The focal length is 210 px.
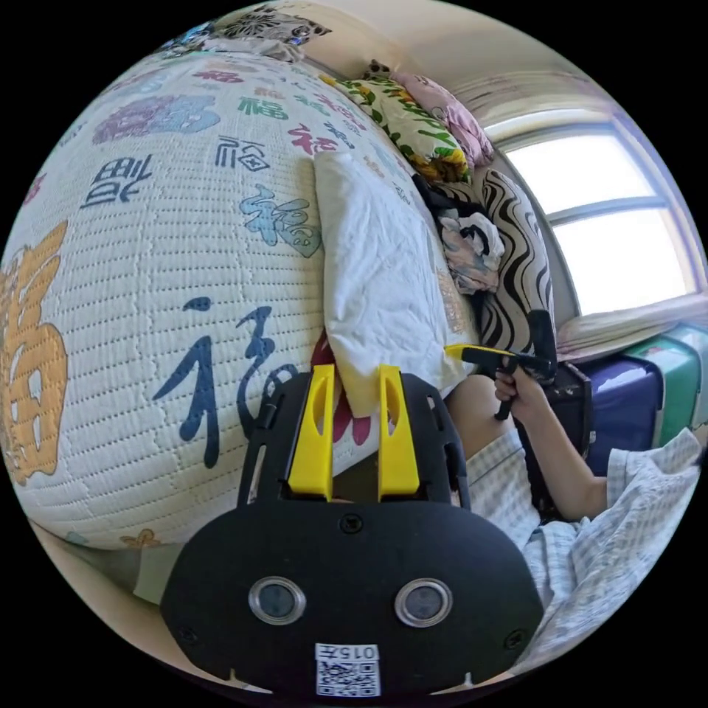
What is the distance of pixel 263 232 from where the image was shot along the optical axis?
13.9 centimetres

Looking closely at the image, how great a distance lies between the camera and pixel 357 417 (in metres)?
0.186

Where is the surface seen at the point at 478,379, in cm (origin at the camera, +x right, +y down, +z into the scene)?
(29.0, 4.3, 44.5)

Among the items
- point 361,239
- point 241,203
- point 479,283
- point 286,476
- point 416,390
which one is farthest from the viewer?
point 479,283

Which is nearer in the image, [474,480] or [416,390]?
[416,390]

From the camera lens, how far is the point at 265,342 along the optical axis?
0.133 meters

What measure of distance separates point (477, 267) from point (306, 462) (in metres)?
0.658

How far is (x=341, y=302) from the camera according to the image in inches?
6.47

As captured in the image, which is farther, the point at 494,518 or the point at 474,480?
the point at 474,480

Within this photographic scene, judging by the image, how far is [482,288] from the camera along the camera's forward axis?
21.39 inches

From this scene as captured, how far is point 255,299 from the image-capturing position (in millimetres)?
131

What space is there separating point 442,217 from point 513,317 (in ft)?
1.242

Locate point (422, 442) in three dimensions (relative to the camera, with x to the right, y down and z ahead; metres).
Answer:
(0.026, 0.031, 0.074)

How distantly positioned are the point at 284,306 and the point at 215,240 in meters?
0.072

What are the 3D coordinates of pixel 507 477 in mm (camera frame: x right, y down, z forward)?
(242, 186, 250)

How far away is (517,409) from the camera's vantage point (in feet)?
0.954

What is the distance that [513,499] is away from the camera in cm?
22.0

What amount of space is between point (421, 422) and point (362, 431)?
11.9cm

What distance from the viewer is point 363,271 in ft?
0.609

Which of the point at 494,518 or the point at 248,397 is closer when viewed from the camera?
the point at 248,397

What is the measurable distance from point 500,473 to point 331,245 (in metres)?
0.391

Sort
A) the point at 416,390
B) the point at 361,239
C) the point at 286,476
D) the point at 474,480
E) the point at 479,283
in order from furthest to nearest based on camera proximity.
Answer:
the point at 479,283
the point at 474,480
the point at 361,239
the point at 416,390
the point at 286,476

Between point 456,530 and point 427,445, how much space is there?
0.035m
